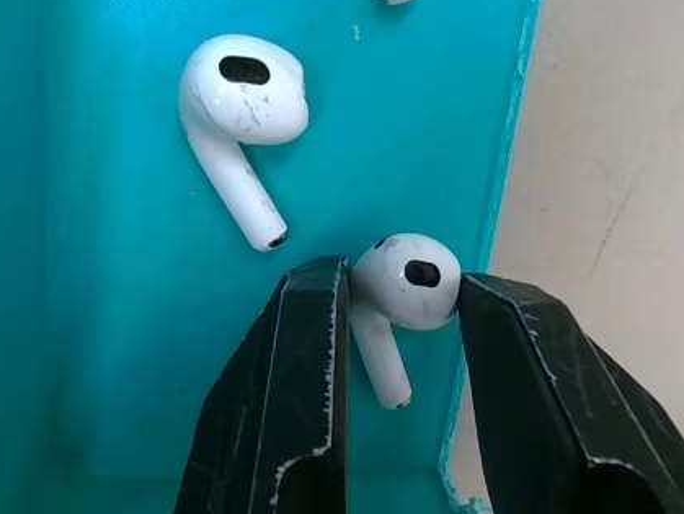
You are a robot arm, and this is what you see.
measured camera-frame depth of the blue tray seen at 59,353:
4.2 inches
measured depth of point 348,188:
4.1 inches
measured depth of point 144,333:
4.2 inches
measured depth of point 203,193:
4.0 inches
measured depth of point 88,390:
4.3 inches
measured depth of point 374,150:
4.1 inches
